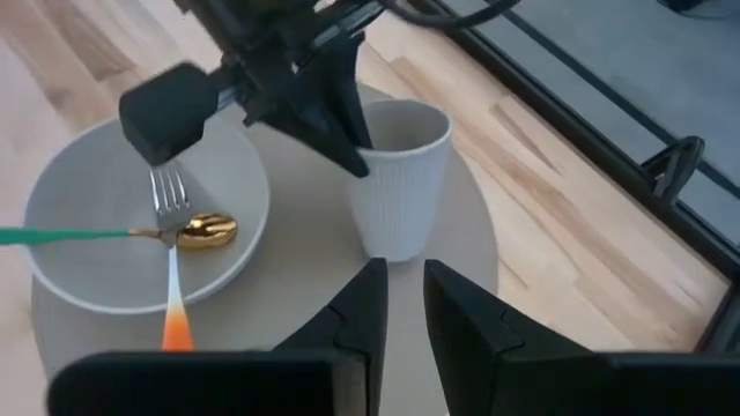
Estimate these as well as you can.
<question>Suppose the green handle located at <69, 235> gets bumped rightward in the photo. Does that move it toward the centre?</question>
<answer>Yes.</answer>
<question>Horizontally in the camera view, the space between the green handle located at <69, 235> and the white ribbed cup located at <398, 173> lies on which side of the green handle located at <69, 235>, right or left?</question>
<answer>Right.</answer>
